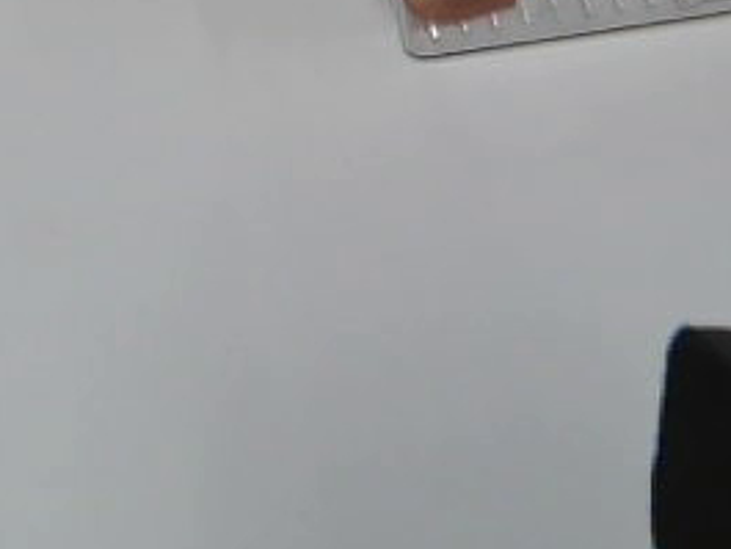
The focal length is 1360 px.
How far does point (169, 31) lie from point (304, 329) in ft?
0.440

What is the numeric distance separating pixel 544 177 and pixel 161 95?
0.134m

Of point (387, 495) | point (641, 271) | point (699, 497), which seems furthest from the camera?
point (641, 271)

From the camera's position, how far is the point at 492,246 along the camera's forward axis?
43.3 cm

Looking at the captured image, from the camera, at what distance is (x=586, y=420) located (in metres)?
0.400

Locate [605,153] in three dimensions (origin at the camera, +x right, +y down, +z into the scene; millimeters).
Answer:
(78, -40, 451)

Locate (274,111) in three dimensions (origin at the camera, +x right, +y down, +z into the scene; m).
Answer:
(-0.031, -0.055, 0.463)

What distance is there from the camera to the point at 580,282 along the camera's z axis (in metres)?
0.425

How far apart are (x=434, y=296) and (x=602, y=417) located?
60 millimetres

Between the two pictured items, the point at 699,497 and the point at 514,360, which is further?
the point at 514,360

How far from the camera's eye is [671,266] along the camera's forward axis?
42.8 cm

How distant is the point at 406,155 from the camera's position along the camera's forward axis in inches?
17.81

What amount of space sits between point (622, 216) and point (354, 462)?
118 mm

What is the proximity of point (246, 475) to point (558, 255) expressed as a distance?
118 millimetres

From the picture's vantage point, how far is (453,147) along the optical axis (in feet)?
1.488

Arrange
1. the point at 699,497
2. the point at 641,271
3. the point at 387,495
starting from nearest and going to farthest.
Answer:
the point at 699,497, the point at 387,495, the point at 641,271

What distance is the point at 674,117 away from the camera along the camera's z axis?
0.459 metres

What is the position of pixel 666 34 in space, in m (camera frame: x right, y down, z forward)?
(0.104, -0.084, 0.479)

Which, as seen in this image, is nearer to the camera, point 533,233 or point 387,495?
point 387,495

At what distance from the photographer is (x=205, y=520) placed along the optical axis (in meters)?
0.385

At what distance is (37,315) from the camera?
1.379 ft

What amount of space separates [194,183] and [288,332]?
65 millimetres
